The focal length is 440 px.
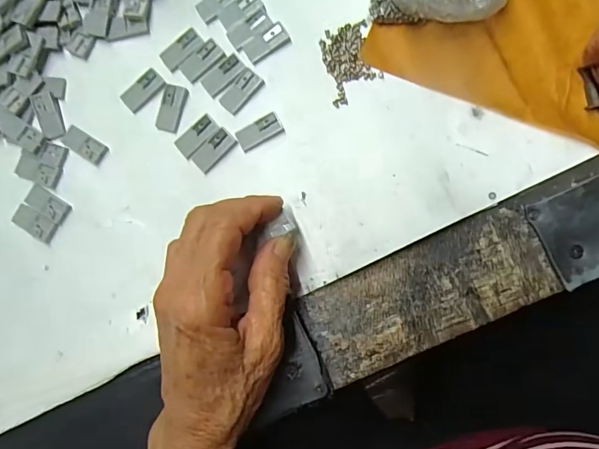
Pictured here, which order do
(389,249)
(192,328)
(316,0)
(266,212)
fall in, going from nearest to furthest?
(192,328) < (266,212) < (389,249) < (316,0)

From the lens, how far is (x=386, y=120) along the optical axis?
259 mm

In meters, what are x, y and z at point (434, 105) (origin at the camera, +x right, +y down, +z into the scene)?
(0.079, -0.070, 0.260)

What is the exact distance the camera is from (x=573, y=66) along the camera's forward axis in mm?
257

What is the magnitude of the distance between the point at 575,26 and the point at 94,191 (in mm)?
303

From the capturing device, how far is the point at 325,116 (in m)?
0.262

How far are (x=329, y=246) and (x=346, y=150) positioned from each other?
5.7 cm

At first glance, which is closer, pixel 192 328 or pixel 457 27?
pixel 192 328

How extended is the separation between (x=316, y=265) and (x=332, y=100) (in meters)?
0.098

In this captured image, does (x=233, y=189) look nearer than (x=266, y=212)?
No

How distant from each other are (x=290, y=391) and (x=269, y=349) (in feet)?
0.169

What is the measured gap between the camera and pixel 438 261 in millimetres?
254

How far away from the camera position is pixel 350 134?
0.848ft

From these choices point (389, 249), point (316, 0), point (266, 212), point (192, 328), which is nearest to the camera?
point (192, 328)

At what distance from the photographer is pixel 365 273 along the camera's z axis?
0.839 ft

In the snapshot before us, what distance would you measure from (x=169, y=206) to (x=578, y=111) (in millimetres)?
246

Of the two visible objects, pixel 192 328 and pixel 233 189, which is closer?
pixel 192 328

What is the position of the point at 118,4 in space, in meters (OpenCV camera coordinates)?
(-0.113, -0.138, 0.278)

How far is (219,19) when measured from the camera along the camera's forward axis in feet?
0.905

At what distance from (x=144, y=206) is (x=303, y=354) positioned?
0.130 metres

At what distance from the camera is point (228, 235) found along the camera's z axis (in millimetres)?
198

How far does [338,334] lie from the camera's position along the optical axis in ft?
0.832

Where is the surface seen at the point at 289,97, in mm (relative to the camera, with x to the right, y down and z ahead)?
(-6, -76, 266)
